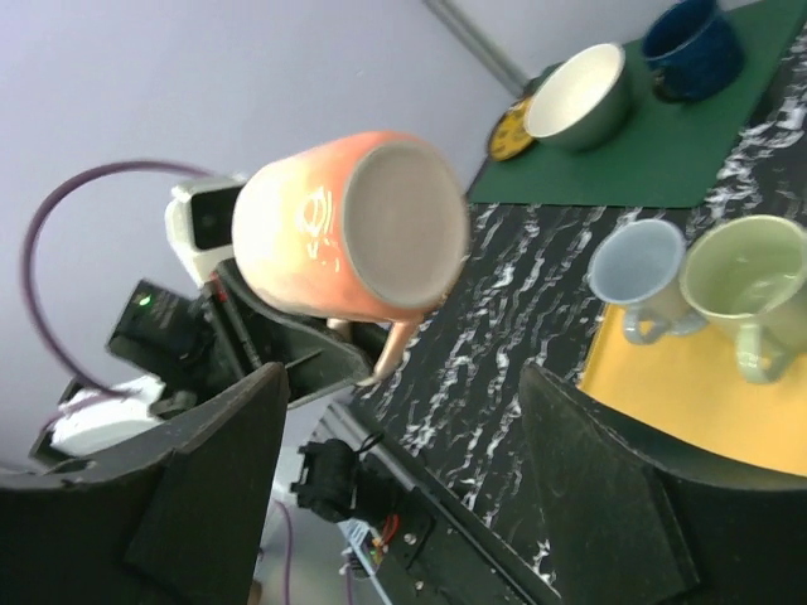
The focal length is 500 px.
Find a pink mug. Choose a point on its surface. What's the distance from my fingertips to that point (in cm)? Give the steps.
Where the fingertips would meet: at (402, 372), depth ≈ 14.9 cm
Pink mug: at (351, 227), depth ≈ 19.1 cm
Ahead = object depth - fingertip depth = 19.1 - 14.9 = 4.2 cm
Right of the fingertips ≈ -2.0 cm
Down from the fingertips ≈ -5.1 cm
Straight-line distance = √(ahead² + right² + down²) = √(4.2² + (-2.0)² + (-5.1)²) = 6.9 cm
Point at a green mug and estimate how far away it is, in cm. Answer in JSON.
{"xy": [744, 274], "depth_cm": 41.5}
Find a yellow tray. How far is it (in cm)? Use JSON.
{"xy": [682, 385], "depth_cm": 44.6}
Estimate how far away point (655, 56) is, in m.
0.59
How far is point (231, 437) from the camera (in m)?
0.10
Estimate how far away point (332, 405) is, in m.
0.94
